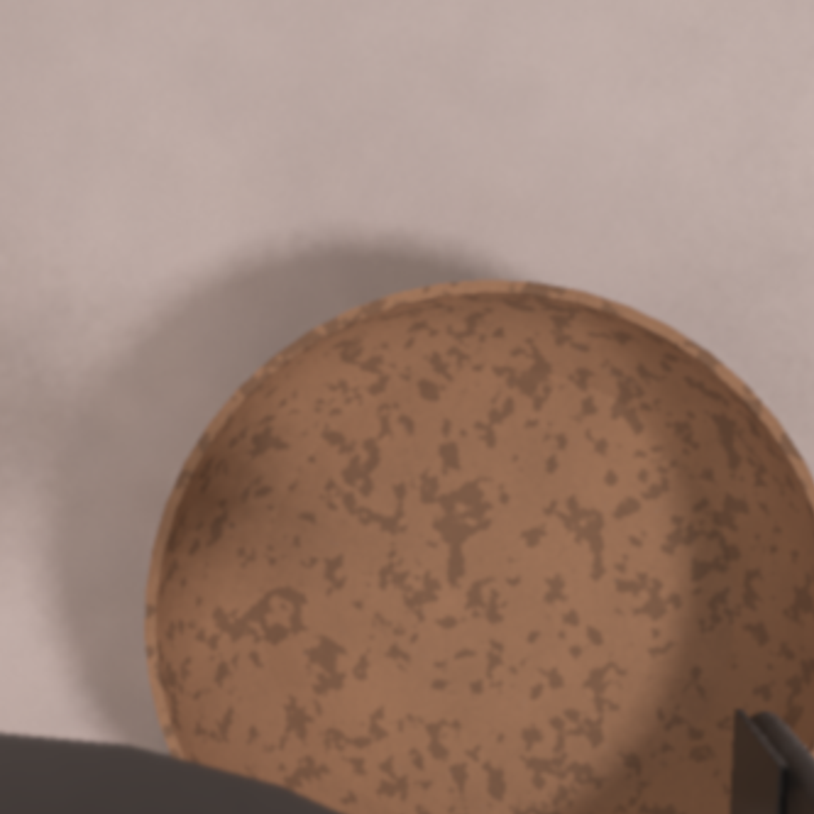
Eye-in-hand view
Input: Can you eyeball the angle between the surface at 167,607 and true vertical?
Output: 6 degrees
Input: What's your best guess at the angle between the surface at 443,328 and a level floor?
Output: 60 degrees
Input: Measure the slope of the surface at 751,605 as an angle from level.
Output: 45 degrees
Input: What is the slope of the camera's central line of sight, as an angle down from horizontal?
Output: 85 degrees
